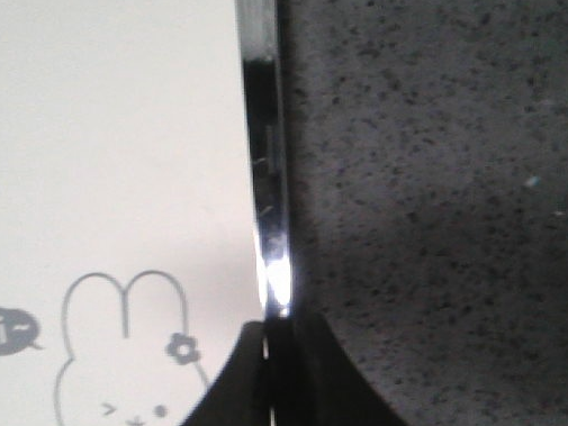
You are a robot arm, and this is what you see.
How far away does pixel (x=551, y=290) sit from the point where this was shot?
That's 169 mm.
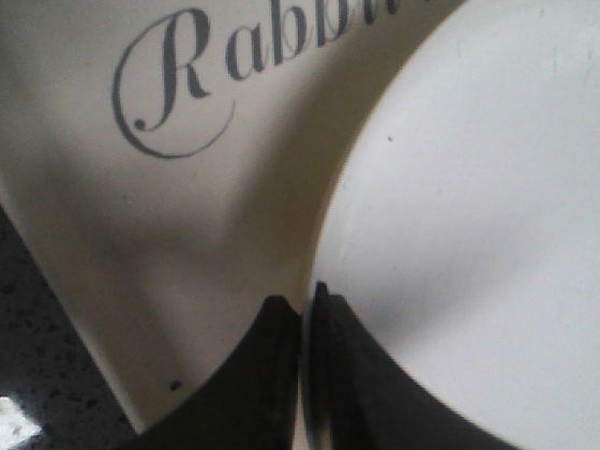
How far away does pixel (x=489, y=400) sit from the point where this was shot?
That's 170 mm.
